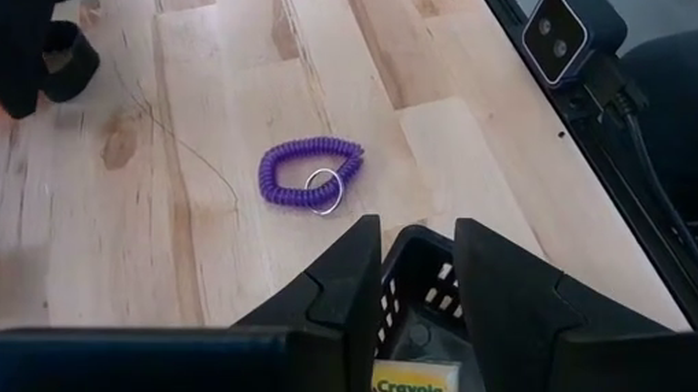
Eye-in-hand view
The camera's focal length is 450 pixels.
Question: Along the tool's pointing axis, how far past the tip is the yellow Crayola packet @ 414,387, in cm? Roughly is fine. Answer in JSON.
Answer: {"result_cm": 3}

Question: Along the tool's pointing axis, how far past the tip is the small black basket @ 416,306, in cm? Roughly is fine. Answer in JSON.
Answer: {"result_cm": 7}

